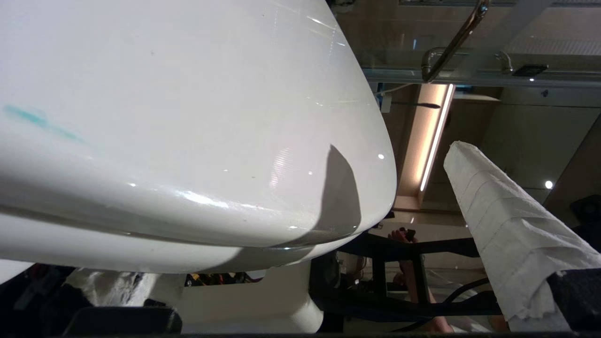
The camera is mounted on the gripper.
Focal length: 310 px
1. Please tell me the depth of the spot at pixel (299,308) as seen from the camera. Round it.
34 centimetres
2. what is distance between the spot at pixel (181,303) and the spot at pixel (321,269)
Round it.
18 centimetres
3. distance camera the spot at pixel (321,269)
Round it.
35 centimetres
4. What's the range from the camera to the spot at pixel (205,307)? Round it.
37 centimetres
